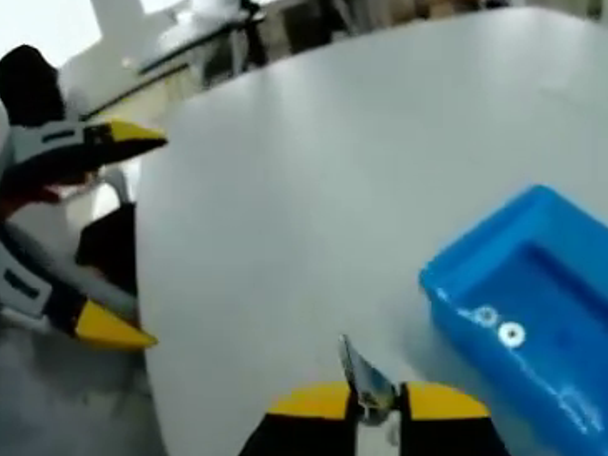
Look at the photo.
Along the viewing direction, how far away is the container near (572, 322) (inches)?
7.3 inches
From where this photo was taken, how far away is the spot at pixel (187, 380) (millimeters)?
243 millimeters
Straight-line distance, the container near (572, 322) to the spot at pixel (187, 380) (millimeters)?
281 millimeters
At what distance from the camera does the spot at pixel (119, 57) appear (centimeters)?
337.8 centimeters
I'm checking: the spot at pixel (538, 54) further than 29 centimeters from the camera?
Yep
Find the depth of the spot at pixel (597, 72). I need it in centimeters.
41.3 centimeters
